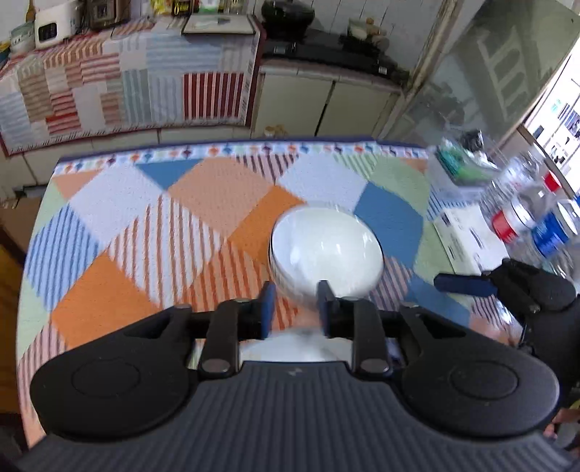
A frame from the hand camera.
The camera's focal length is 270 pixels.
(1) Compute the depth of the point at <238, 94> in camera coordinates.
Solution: Along the camera's viewing axis, the point at <238, 94> is 41.7 inches out.
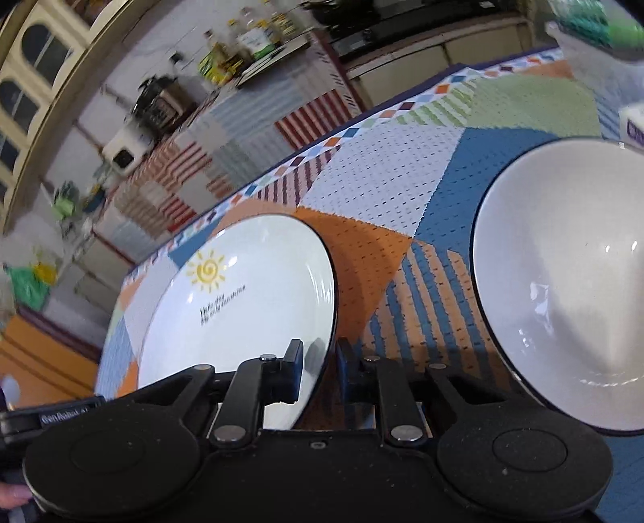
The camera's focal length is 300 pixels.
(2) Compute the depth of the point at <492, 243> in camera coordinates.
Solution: Along the camera's viewing axis, the point at <492, 243> is 3.7 inches out.
